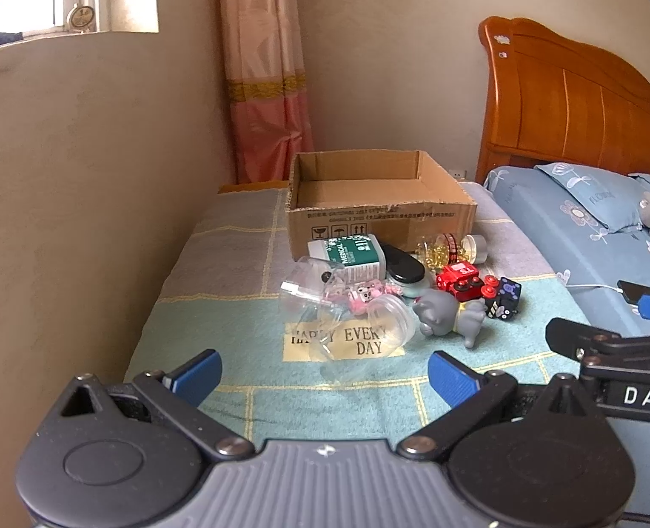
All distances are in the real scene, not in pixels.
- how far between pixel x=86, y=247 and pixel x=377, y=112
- 111.0cm.
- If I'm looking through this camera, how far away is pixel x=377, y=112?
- 111.5cm.
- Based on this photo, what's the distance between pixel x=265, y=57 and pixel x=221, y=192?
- 40.7cm.
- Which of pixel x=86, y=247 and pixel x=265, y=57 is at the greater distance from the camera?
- Pixel x=265, y=57.
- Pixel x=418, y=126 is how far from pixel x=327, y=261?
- 104.2cm.
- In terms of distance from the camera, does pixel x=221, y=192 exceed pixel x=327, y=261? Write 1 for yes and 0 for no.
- 1
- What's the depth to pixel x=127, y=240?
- 38.0cm.
